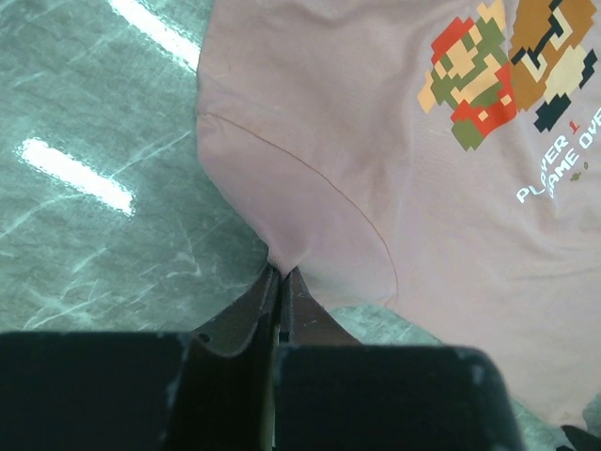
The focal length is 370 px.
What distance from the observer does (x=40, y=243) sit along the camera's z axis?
0.238 m

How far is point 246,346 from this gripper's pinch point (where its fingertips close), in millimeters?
80

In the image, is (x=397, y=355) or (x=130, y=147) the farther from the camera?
(x=130, y=147)

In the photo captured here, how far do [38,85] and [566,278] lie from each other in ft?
1.675

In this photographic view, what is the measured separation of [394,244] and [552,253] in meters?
0.201

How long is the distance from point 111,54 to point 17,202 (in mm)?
109

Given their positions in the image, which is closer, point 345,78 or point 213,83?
point 213,83

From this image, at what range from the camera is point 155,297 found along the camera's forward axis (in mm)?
271

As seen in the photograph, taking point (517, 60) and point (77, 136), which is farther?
point (517, 60)

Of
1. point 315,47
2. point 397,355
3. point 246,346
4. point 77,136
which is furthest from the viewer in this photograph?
point 315,47

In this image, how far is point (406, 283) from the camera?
333 millimetres

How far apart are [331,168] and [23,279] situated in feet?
0.735

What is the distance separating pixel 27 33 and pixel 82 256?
136 millimetres

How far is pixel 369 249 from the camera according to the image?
29.7 cm

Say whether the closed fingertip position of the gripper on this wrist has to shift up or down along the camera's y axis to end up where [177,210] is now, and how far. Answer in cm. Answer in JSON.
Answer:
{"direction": "up", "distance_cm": 3.0}

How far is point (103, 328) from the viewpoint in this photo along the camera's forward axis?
0.871ft

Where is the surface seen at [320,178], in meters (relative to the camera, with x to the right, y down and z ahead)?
(0.016, -0.036, 0.270)

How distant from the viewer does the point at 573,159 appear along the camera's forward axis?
1.172ft

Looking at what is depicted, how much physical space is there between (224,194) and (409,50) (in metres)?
0.173

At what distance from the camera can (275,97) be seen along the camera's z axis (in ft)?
0.831

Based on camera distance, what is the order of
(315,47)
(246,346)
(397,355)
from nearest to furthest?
(397,355) < (246,346) < (315,47)

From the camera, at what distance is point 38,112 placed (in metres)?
0.217

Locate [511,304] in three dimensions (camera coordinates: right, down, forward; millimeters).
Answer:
(227, 82, 389)

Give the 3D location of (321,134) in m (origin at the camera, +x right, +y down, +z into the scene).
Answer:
(0.016, -0.068, 0.268)

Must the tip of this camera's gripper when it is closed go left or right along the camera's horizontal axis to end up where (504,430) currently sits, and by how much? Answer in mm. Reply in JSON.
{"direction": "right", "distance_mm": 22}

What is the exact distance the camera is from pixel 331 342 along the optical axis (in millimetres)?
76

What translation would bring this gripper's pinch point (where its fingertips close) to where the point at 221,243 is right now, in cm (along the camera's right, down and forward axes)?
(-5.2, -0.6, 12.5)
